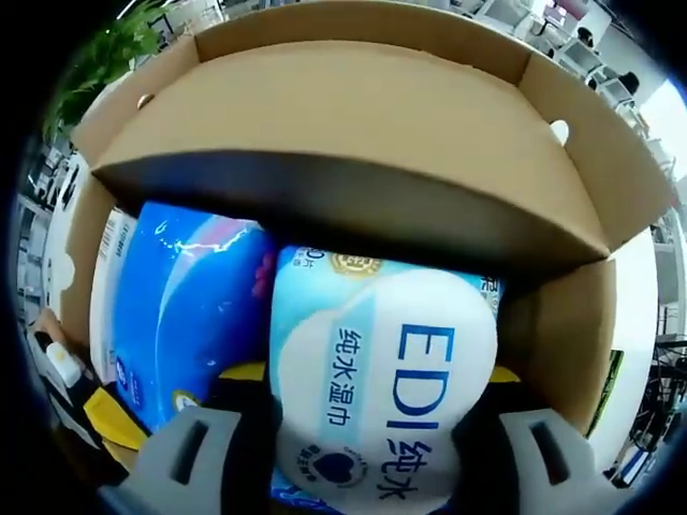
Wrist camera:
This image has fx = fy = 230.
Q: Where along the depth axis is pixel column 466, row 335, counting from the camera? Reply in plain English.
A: In camera coordinates, pixel column 466, row 335 has a depth of 7.0 centimetres.
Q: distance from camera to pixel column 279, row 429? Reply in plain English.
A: From where the picture was taken, pixel column 279, row 429 is about 6.6 centimetres away.
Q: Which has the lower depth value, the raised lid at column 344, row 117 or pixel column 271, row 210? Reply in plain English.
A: Comparing how far the raised lid at column 344, row 117 and pixel column 271, row 210 are from the camera, the nearer is the raised lid at column 344, row 117.
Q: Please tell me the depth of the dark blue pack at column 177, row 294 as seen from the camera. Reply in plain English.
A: From the viewpoint of this photo, the dark blue pack at column 177, row 294 is 7.0 centimetres away.
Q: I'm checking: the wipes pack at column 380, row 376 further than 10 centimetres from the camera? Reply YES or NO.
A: NO
